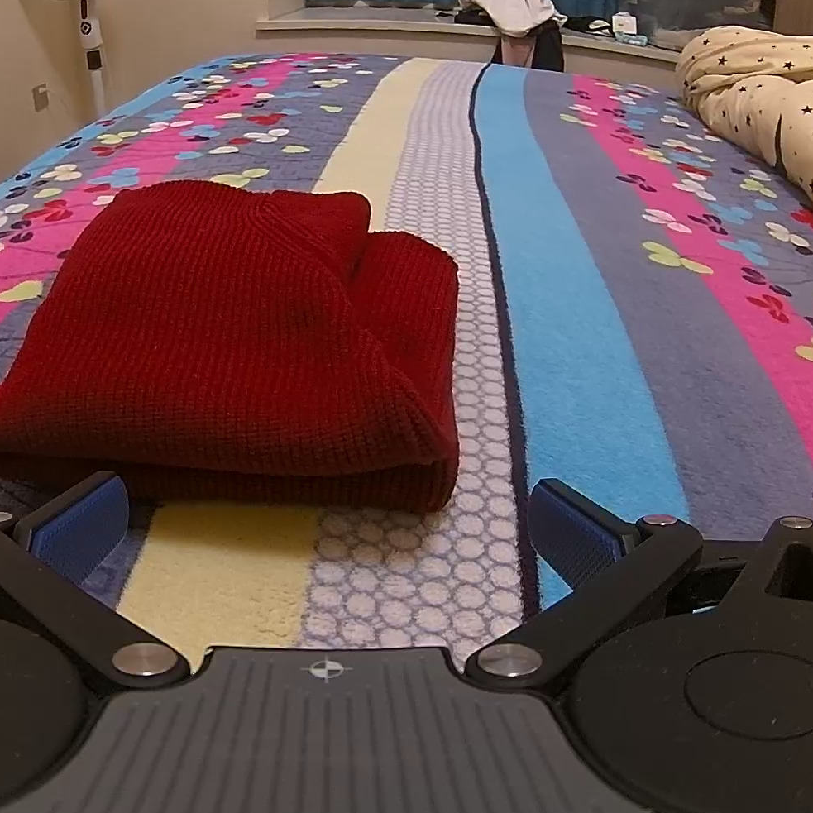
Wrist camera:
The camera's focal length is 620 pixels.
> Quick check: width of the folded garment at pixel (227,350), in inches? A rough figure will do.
Approx. 10 inches
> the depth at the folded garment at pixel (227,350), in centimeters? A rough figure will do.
Approx. 31 centimeters
